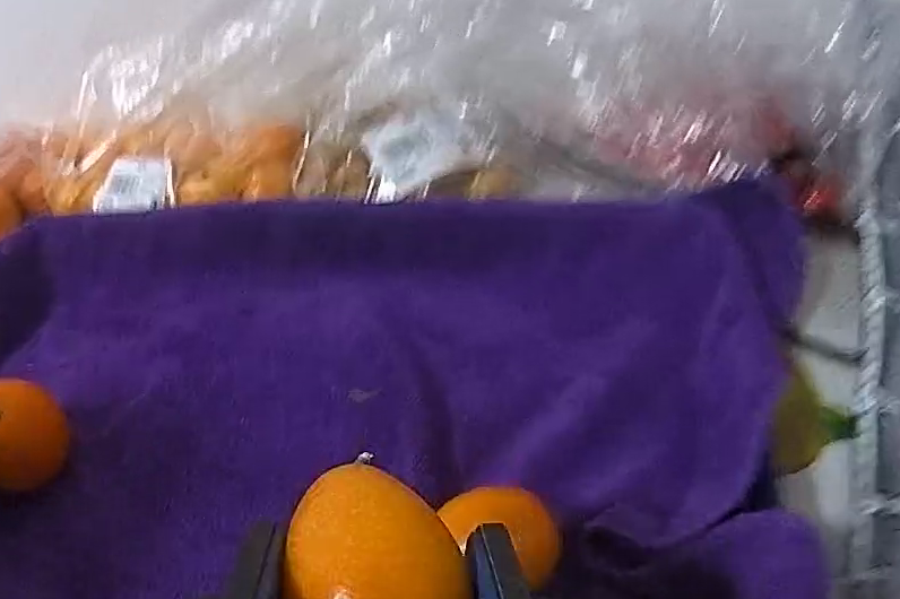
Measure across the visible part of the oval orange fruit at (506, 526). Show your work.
True size ≈ 3.0 cm
Edges: (456, 497), (559, 556)
Size in pixels = √((559 − 456)² + (556 − 497)²) = 119 px
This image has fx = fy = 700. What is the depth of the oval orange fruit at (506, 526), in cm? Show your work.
Distance = focal length × true size ÷ size in pixels = 700 × 3.0 ÷ 119 = 17.6 cm
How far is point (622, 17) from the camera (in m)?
0.27
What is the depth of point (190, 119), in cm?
36.2
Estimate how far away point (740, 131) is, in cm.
25.1
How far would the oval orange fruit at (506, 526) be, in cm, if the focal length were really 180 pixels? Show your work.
Distance = focal length × true size ÷ size in pixels = 180 × 3.0 ÷ 119 = 4.5 cm
